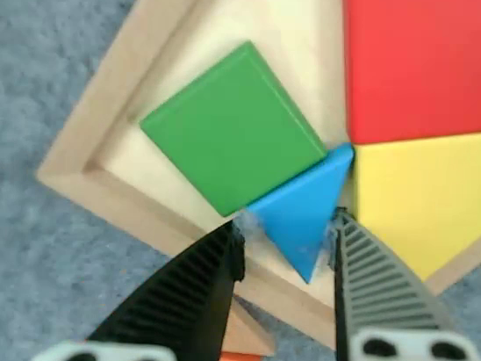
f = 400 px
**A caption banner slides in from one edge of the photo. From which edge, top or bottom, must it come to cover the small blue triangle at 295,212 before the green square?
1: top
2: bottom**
2

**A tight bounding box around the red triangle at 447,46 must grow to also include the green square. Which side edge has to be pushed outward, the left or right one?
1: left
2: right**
1

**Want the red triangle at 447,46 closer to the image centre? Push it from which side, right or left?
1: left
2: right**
2

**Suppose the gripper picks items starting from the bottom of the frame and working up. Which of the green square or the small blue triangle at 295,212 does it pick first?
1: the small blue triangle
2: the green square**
1

